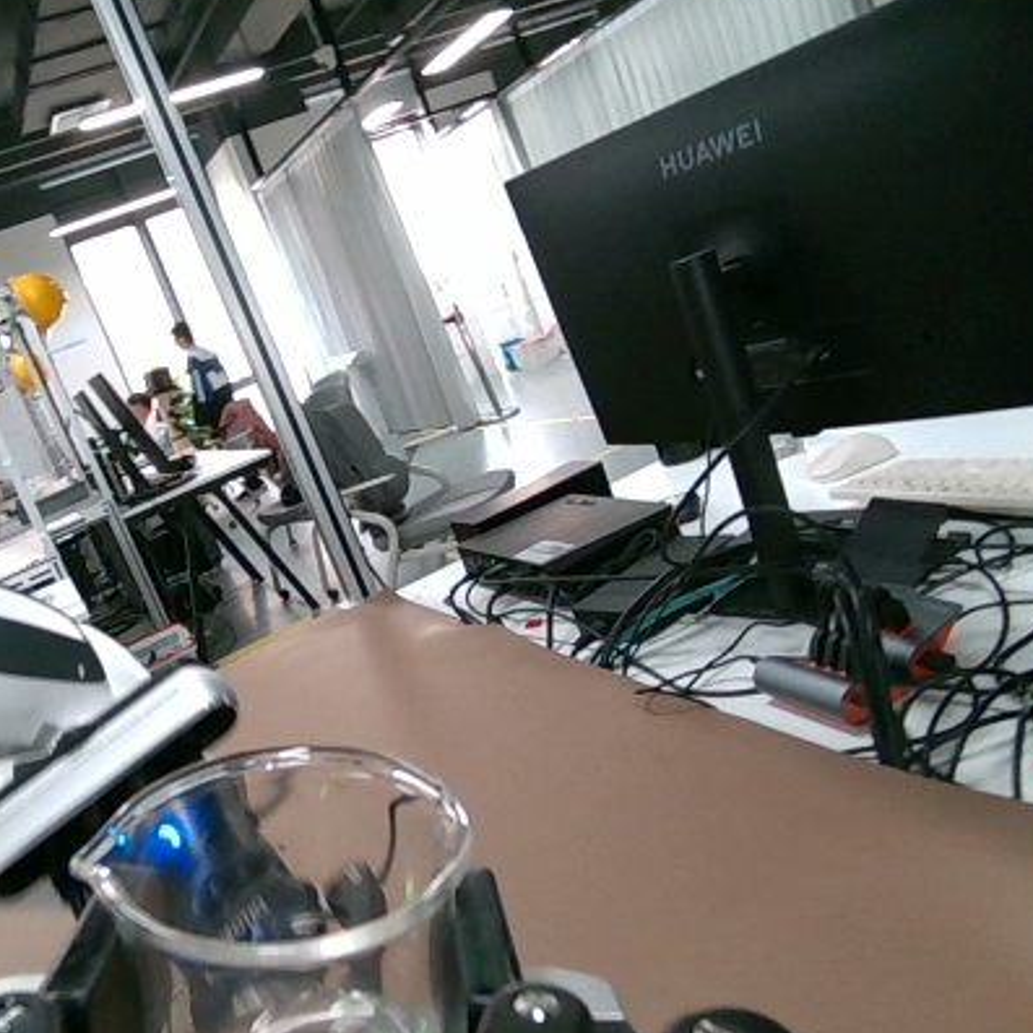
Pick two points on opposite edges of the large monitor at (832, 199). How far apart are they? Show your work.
Physical size ~ 31.3 cm
Endpoints: (768, 60), (933, 414)
Size in the image = sqrt((933 - 768)**2 + (414 - 60)**2) = 391 px
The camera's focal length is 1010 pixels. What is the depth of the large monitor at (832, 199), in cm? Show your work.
Distance from the camera = focal length * physical size / size in the image = 1010 * 31.3 / 391 = 80.9 cm
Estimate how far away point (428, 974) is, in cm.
13.5
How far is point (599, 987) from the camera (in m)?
0.161
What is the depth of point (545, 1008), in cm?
11.4
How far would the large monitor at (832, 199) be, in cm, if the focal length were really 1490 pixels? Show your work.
Distance from the camera = focal length * physical size / size in the image = 1490 * 31.3 / 391 = 119.3 cm
